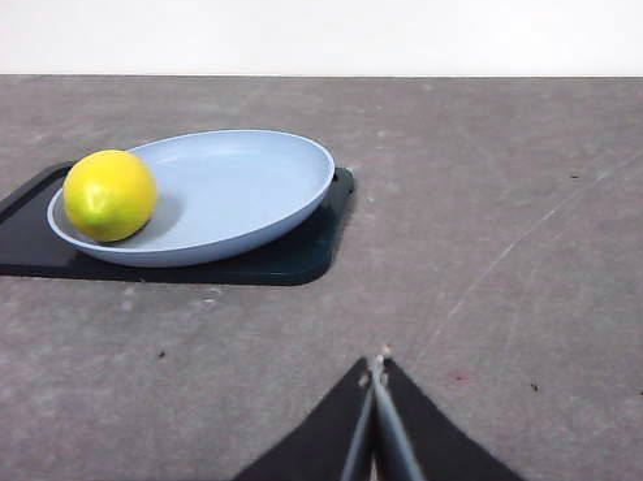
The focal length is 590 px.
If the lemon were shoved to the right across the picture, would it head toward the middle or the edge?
the middle
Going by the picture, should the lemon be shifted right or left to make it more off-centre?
left
